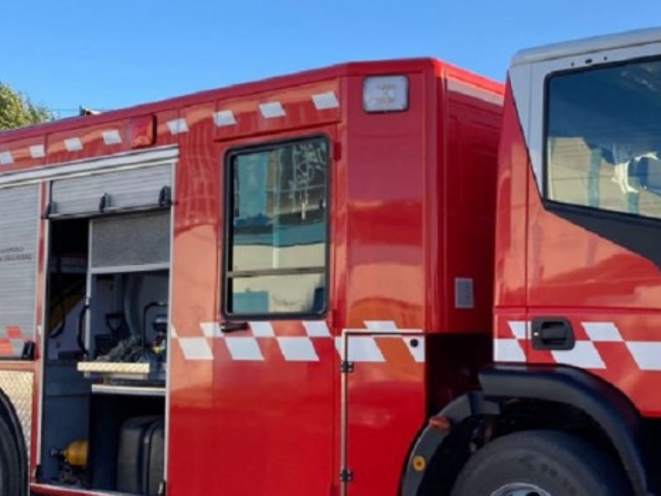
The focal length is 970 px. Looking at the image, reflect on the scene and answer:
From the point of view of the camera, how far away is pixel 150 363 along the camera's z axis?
20.4ft

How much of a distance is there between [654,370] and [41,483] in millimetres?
4333

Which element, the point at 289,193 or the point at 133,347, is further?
the point at 133,347

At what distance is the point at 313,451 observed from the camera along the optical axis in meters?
5.11

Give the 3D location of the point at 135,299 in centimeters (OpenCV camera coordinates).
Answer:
(-138, 36, 696)

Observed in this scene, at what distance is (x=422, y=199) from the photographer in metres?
4.84

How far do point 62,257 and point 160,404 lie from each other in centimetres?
131

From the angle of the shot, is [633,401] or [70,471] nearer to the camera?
[633,401]

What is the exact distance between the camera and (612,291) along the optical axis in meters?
4.16

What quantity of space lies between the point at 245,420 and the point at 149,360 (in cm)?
109

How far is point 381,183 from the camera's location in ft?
16.3

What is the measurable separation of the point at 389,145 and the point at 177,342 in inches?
74.5

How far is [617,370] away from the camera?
4.11 meters

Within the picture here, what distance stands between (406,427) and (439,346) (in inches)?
17.2

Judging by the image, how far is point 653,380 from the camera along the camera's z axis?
401 centimetres

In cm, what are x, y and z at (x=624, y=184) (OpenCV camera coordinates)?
(130, -28, 419)

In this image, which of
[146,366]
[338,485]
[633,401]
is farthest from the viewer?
[146,366]

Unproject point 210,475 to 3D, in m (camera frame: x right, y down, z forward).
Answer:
(-0.69, 1.30, 5.63)

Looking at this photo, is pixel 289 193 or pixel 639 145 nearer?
pixel 639 145

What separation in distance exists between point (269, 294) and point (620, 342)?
210 centimetres

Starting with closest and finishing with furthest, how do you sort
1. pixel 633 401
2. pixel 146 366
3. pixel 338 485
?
pixel 633 401 < pixel 338 485 < pixel 146 366

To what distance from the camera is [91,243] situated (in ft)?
21.9

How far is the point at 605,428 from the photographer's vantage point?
13.1ft
